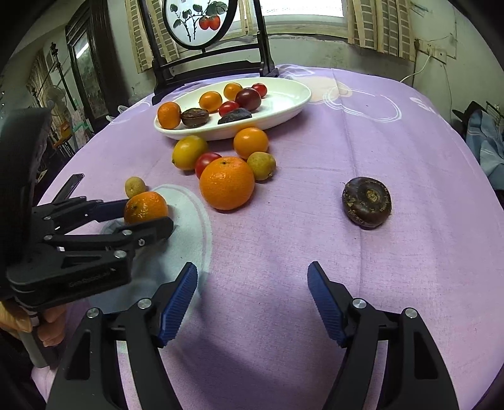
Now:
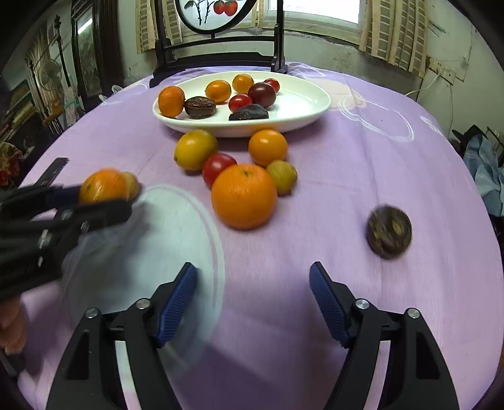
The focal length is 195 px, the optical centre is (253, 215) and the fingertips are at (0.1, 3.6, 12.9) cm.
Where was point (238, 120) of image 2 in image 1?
[224, 123]
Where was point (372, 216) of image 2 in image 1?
[345, 188]
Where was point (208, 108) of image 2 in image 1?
[201, 117]
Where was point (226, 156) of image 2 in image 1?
[214, 154]
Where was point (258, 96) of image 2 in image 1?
[244, 101]
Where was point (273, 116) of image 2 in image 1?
[256, 116]
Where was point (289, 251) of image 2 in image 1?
[268, 225]
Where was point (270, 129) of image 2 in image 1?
[252, 127]
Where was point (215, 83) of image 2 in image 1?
[207, 94]
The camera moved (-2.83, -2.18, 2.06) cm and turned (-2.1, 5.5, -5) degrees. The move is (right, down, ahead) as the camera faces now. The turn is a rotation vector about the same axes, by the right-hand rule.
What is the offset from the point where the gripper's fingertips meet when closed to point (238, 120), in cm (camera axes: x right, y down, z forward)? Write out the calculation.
Same point in image 1: (224, 123)
Lens distortion: small
Corrected for the turn = (224, 123) rotated by (2.1, -5.5, 5) degrees = (213, 109)
Shift in x = 213 - 238 = -25 px
Pixels from centre = 213 - 253 = -40 px
Depth = (focal length · move right - pixels from centre · move ahead) / shift = (195 · (-2.83) - (-40) · 2.06) / (-25) = (-551.85 - (-82.4)) / (-25) = -469.45 / (-25) = 18.8 cm
Right of the camera ≈ -1.5 cm
Down from the camera ≈ -10.0 cm
From the fingertips = (right, down, depth) - fingertips = (-1.5, -10.0, 18.8) - (0.1, 3.6, 12.9) = (-1.6, -13.6, 5.9) cm
Would closing now pinch that exact spot? no
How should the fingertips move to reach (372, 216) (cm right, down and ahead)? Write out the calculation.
Same point in image 1: (345, 188)
Lens distortion: too large to triangulate
Estimated depth ≈ 12.8 cm
Right of the camera ≈ 9.1 cm
Down from the camera ≈ 0.1 cm
From the fingertips = (right, down, depth) - fingertips = (9.1, 0.1, 12.8) - (0.1, 3.6, 12.9) = (9.0, -3.5, -0.1) cm
Would closing now pinch that exact spot? no
